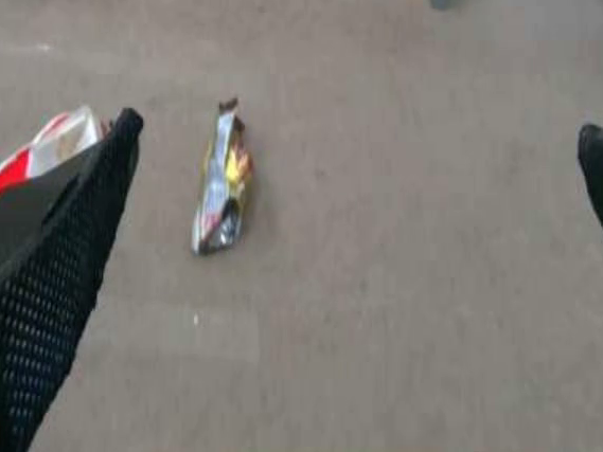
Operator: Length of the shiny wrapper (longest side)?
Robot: 18.1 centimetres
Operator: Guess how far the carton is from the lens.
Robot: 64.0 centimetres
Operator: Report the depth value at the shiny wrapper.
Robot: 67.0 centimetres
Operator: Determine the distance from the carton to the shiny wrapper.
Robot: 22.7 centimetres
